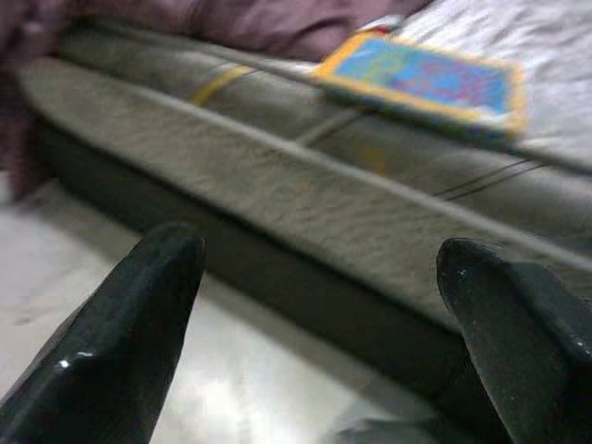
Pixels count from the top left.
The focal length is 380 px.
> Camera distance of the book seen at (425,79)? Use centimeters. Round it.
38 cm
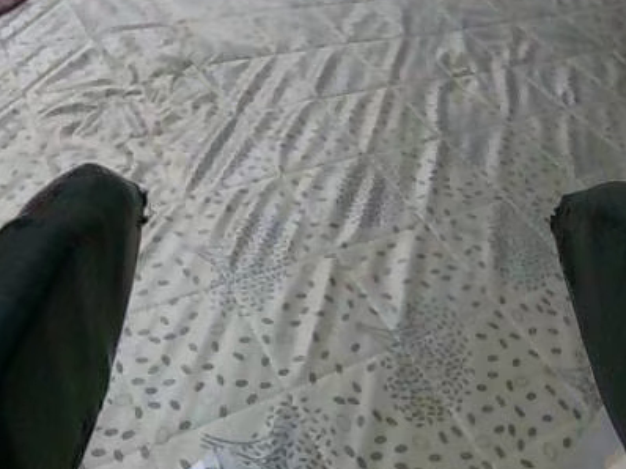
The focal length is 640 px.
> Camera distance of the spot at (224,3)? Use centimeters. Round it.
82 cm
